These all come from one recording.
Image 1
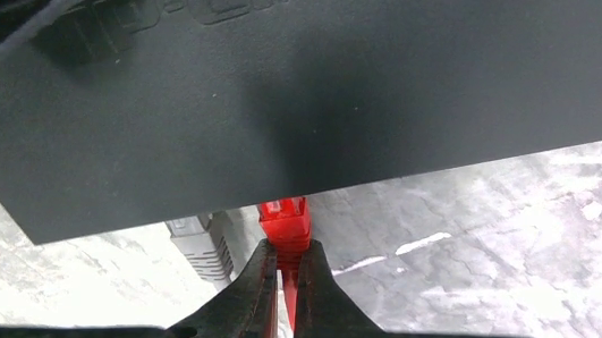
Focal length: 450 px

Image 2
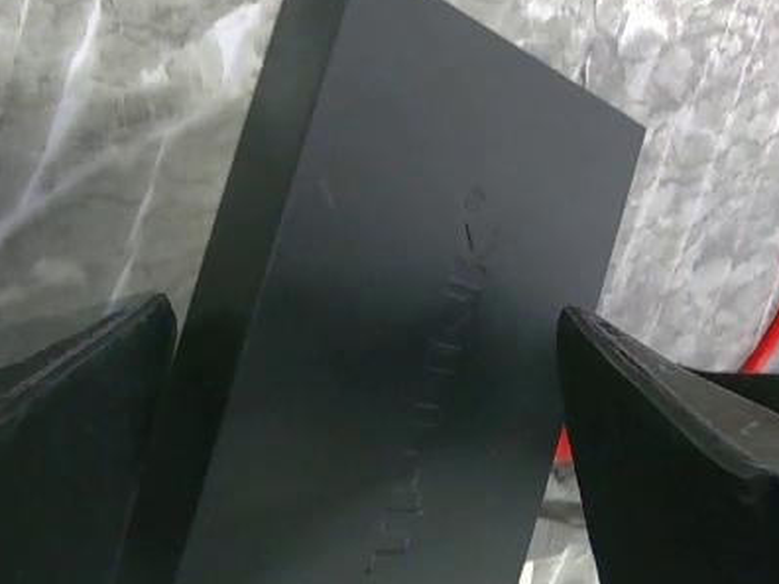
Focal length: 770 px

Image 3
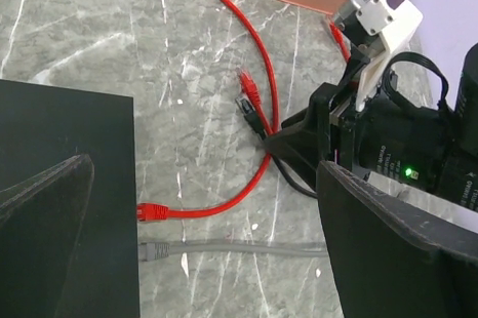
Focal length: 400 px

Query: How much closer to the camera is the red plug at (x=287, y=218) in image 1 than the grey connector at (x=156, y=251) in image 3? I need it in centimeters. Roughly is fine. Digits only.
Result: 17
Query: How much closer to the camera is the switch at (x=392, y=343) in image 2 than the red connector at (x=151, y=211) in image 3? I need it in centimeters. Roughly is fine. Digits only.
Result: 16
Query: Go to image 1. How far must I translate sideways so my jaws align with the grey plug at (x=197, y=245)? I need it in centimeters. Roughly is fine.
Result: left by 3
